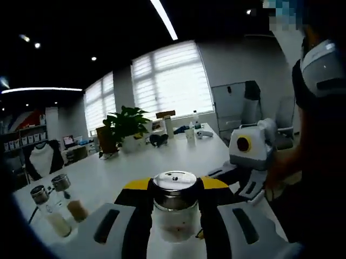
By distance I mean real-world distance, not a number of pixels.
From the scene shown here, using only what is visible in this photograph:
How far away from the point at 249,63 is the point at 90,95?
471.3 centimetres

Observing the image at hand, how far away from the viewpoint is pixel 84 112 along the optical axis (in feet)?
10.307

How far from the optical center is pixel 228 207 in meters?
0.051

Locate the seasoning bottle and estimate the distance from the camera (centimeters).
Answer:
(174, 205), 8.7 centimeters

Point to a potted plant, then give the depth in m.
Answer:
[123,127], 0.809 m

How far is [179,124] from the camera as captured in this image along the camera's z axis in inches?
92.61

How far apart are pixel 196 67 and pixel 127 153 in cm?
214.9

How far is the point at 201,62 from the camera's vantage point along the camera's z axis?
207.9 centimetres

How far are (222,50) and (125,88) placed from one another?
2.476 metres

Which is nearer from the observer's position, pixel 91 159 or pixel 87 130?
pixel 91 159

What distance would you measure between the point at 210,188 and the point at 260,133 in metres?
0.112

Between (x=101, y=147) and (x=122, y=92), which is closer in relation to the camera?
(x=101, y=147)

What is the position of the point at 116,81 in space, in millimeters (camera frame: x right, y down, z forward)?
(-1653, -1295, 2611)

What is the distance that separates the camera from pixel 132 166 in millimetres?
519

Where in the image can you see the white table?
[135, 167]

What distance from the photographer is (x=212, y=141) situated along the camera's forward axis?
0.701 metres

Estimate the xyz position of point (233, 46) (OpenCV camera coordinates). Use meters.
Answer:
(1.224, -1.772, 1.759)

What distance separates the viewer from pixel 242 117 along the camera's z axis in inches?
70.87

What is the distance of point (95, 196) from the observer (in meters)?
0.255

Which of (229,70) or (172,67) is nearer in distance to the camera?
(229,70)
